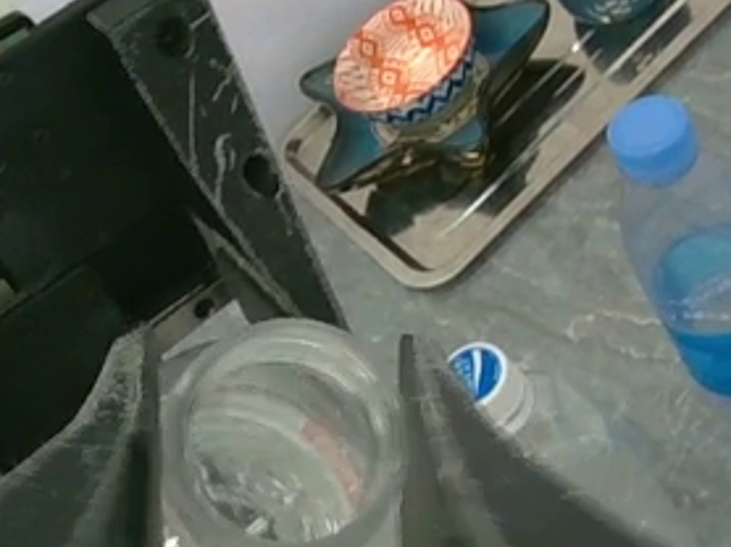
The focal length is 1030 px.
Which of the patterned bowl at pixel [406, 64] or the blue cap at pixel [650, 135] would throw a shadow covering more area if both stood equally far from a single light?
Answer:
the patterned bowl
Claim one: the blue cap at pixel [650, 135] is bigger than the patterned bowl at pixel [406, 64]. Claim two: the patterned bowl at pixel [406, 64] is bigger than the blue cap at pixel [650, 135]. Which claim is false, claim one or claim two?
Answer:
claim one
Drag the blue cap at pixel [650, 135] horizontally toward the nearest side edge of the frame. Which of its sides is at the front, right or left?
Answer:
right
